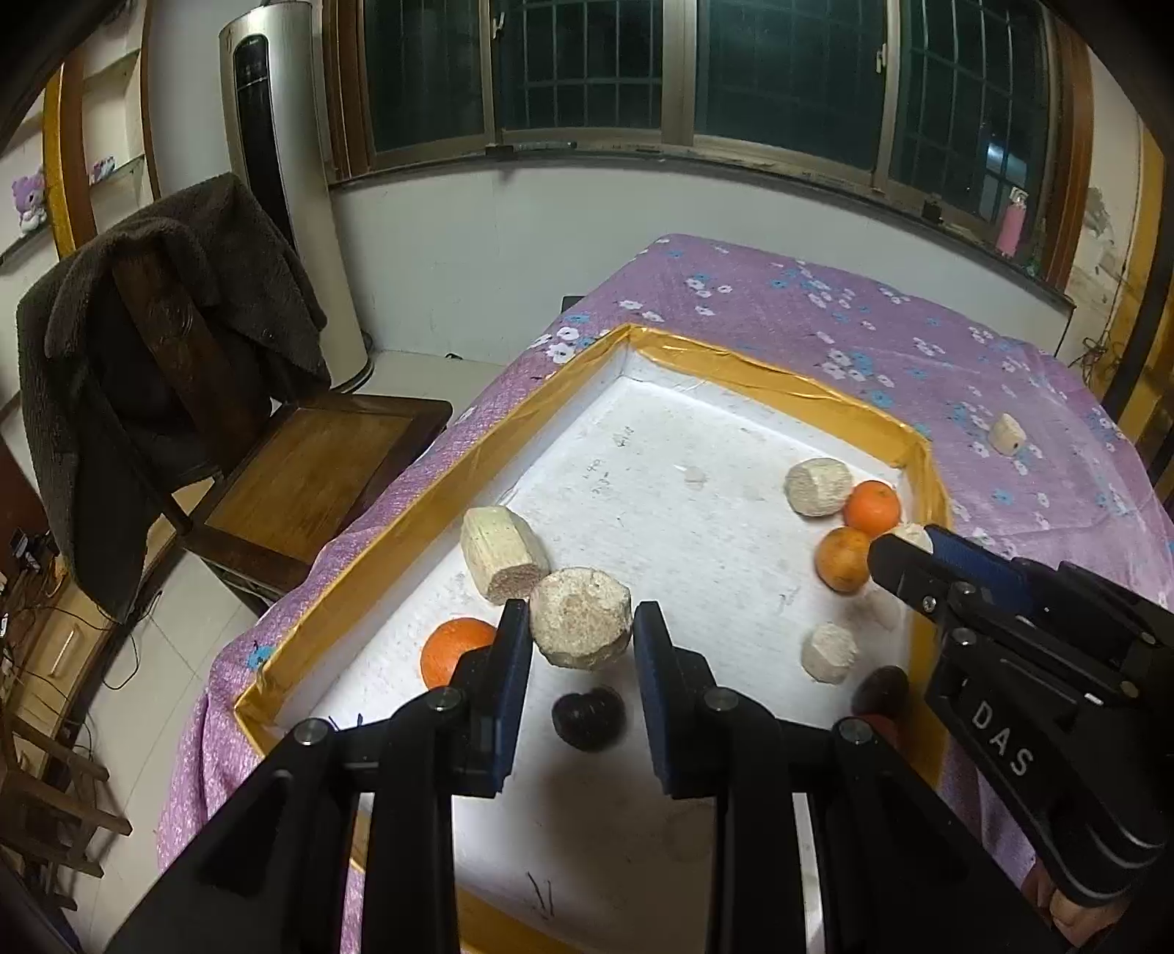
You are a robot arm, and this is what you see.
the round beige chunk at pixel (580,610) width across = 2.6 cm.
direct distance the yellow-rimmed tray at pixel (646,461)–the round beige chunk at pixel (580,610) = 14.6 cm.
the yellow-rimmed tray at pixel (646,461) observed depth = 24.9 cm.
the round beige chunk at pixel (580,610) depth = 11.5 cm.
